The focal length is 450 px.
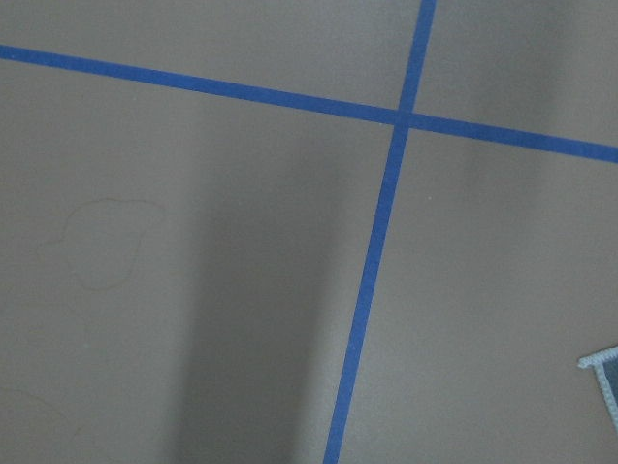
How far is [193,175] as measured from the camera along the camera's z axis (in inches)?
12.64

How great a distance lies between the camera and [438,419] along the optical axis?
0.306m

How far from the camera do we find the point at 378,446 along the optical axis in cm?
31.1

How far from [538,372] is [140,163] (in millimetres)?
311

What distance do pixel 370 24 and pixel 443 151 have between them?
0.099 metres

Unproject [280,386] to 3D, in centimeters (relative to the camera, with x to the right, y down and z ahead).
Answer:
(-2.0, 11.0, 31.8)

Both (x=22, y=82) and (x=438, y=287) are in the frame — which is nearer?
(x=438, y=287)

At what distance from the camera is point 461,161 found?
0.977 ft

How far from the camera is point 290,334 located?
316mm

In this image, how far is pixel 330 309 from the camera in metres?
0.312

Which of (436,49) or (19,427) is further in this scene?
(19,427)

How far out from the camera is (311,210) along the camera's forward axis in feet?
1.022

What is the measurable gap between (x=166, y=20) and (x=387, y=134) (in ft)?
0.582

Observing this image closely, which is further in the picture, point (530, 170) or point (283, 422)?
point (283, 422)

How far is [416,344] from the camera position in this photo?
12.04 inches

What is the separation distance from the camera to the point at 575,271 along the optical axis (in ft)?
0.956

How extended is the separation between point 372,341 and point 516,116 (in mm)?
178

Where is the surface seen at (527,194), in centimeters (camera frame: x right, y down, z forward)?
(14.3, -2.4, 29.3)

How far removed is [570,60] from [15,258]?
0.417 meters

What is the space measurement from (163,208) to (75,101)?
104 mm

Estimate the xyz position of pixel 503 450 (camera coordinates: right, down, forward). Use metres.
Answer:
(0.130, 0.147, 0.301)
